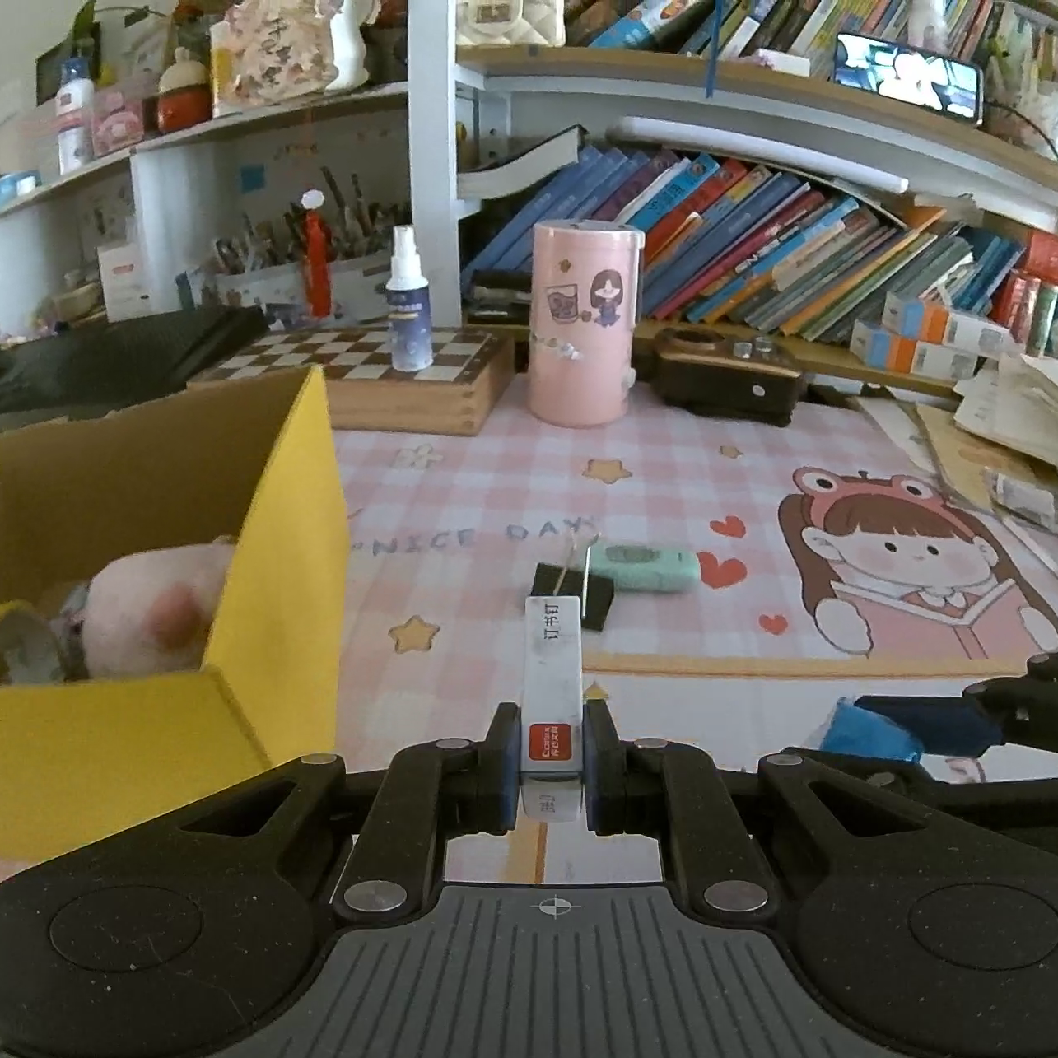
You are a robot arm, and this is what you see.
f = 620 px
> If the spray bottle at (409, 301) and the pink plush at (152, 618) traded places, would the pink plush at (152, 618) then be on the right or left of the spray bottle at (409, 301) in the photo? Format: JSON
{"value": "right"}
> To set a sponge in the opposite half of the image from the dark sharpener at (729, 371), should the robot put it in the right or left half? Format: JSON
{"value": "left"}
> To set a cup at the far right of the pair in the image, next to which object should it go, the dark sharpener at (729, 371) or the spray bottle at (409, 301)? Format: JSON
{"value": "the dark sharpener"}
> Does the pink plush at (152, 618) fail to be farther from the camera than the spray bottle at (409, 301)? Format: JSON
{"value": "yes"}
